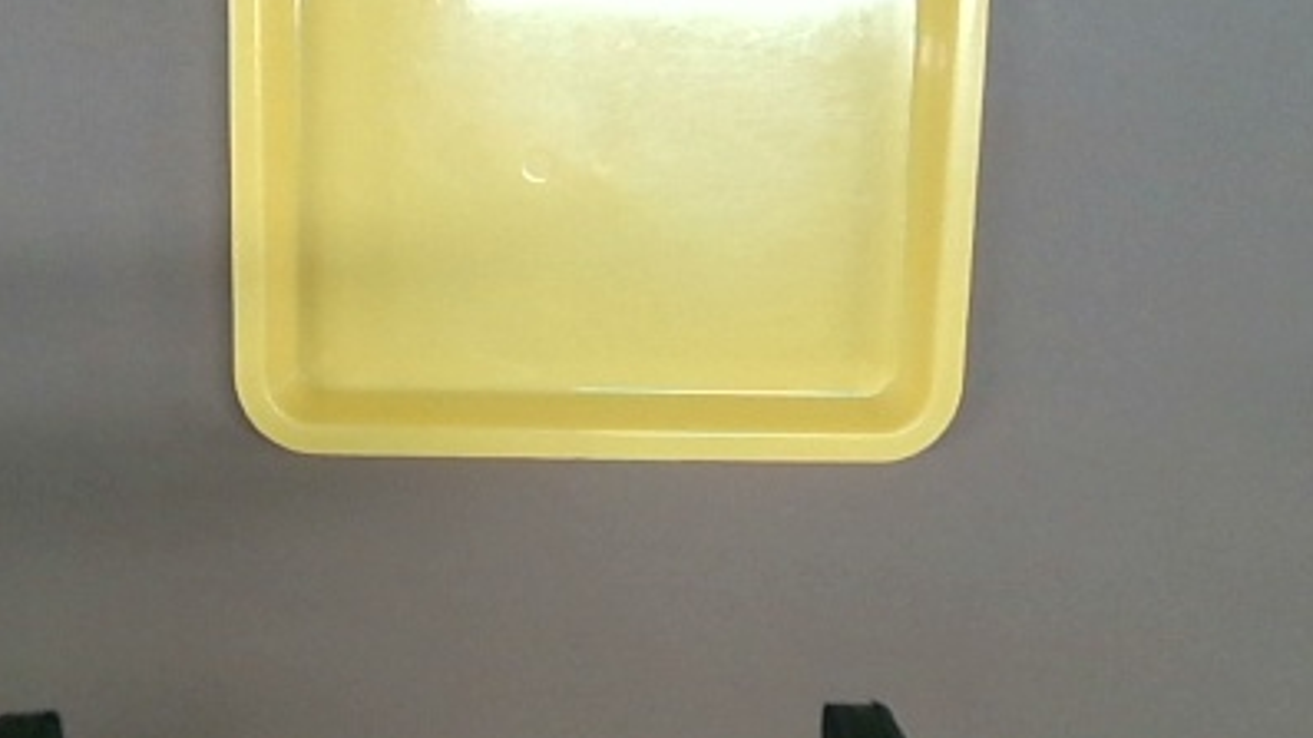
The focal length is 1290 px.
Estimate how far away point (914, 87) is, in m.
0.59
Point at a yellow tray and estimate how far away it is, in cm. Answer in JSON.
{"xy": [606, 160], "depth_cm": 59.5}
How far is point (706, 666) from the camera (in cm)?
62.8
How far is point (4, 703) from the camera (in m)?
0.63
